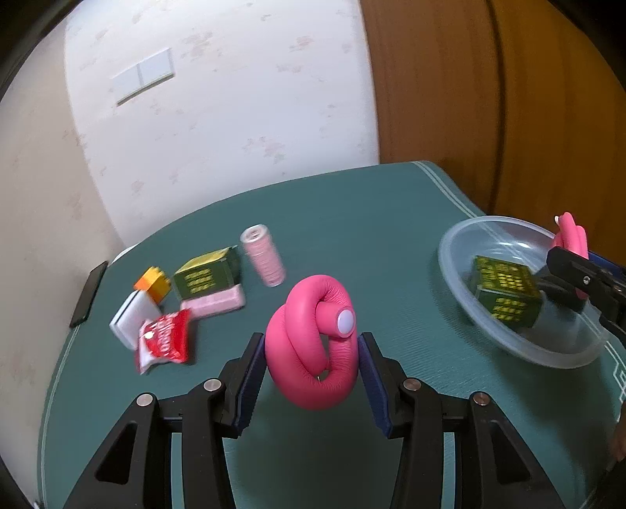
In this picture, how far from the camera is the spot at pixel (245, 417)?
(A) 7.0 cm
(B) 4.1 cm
(A)
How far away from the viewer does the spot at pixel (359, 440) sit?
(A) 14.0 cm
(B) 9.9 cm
(A)
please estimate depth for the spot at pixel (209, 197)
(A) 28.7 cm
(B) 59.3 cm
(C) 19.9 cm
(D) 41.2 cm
(B)
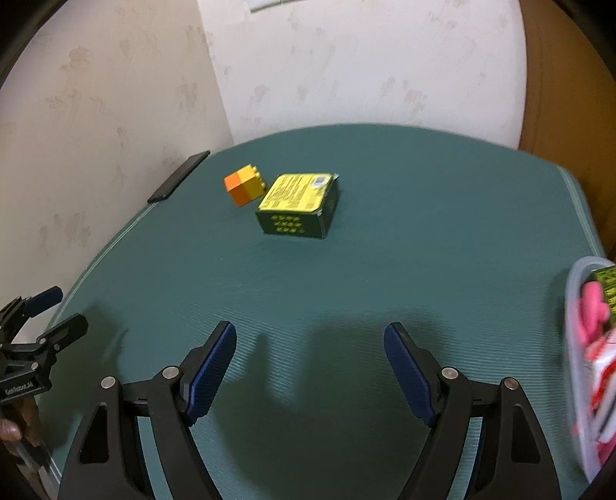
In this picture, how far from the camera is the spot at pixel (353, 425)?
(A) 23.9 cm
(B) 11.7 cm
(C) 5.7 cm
(B)
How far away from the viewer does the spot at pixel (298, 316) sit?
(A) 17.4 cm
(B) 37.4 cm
(A)
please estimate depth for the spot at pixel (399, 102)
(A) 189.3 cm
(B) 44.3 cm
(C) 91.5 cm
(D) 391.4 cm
(B)
